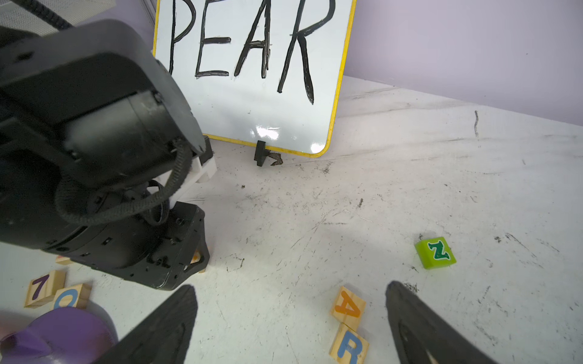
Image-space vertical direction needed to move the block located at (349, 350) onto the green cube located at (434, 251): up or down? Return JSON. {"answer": "up"}
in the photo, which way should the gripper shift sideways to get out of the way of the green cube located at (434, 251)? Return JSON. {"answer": "left"}
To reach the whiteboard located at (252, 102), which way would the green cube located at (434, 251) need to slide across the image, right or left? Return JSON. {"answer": "left"}
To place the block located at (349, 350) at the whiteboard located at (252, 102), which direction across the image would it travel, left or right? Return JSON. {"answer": "left"}
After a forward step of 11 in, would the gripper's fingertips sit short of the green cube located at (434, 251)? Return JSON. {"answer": false}
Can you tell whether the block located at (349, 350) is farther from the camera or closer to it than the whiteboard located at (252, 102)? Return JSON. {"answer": "closer"}
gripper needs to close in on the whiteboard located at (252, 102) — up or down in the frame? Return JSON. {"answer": "up"}
